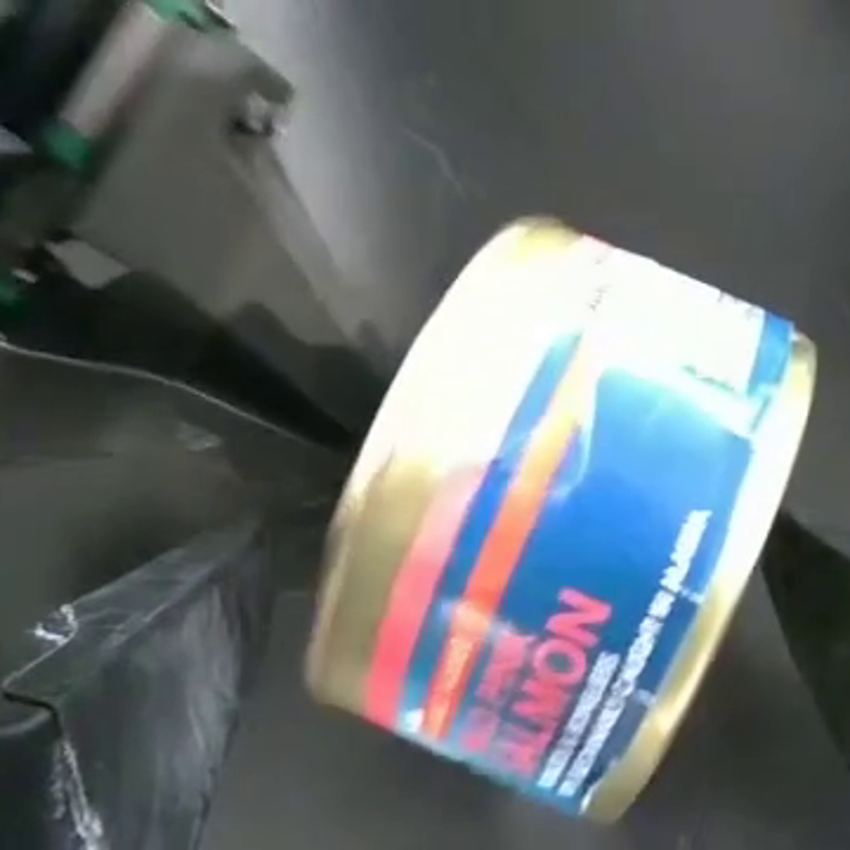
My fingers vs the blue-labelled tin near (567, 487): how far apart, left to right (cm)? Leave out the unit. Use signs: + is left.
-0.1
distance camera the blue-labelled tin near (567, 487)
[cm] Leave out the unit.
8.8
